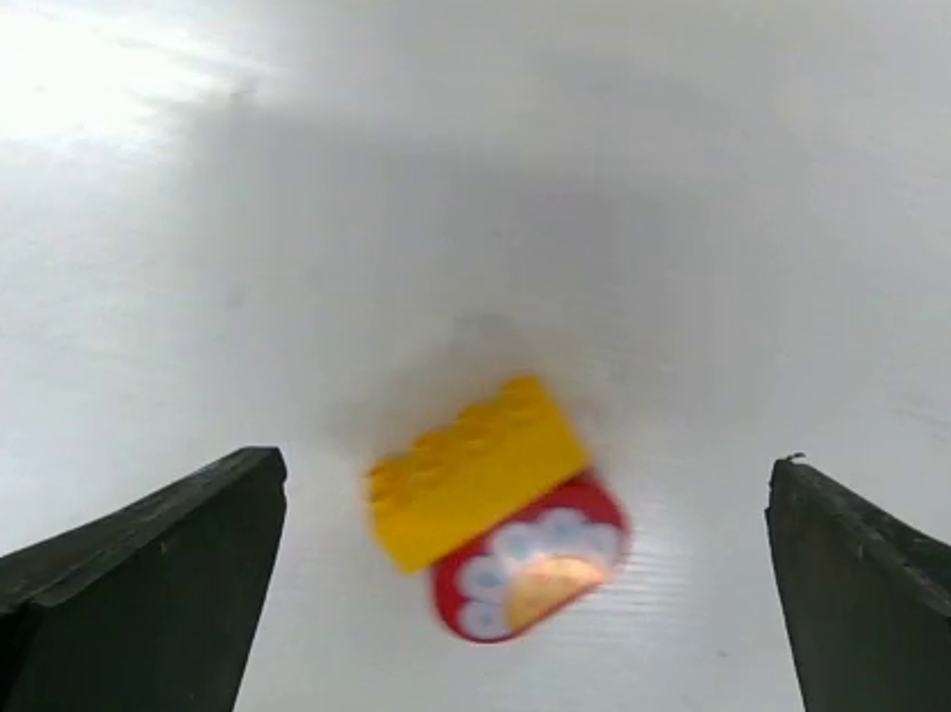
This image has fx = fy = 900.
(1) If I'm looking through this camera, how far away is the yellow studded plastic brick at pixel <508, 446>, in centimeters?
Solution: 25.9
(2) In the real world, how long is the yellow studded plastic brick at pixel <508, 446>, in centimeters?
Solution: 6.2
